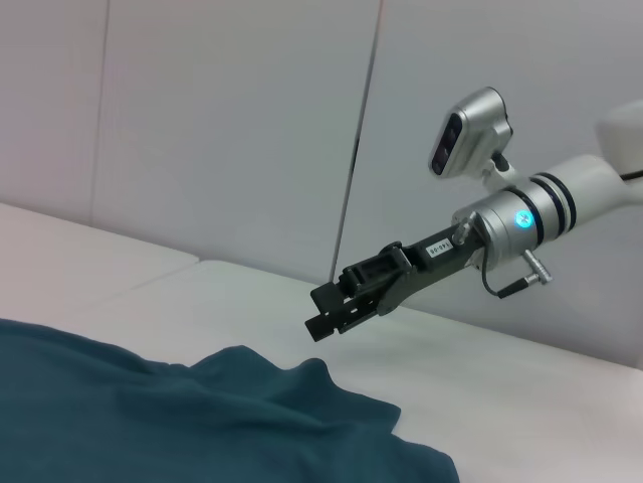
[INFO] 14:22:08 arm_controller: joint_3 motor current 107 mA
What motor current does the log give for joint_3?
107 mA
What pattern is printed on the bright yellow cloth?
The cloth isn't yellow or patterned; it is plain dark teal.
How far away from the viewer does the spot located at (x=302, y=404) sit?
479 mm.
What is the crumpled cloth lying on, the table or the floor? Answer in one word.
Table
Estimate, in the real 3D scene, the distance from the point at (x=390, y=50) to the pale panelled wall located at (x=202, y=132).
279 mm.
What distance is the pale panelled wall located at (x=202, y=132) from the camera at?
852 mm.
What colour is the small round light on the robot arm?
Bright blue
